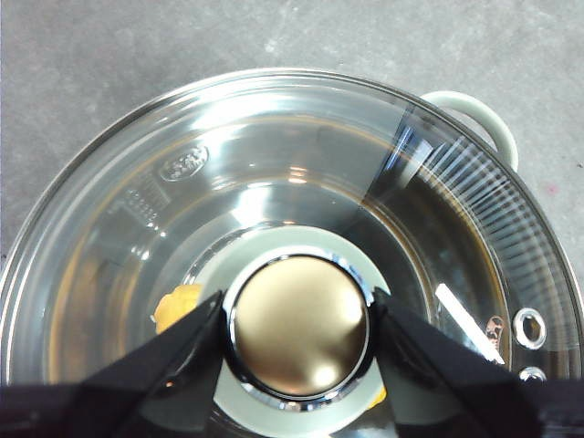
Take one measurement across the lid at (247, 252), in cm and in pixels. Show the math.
Real size ~ 23.6 cm
Endpoints: (12, 252), (561, 252)
Size in pixels = 561 - 12 = 549 px
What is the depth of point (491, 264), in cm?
19.7
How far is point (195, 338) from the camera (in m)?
0.11
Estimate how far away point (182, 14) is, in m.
0.37
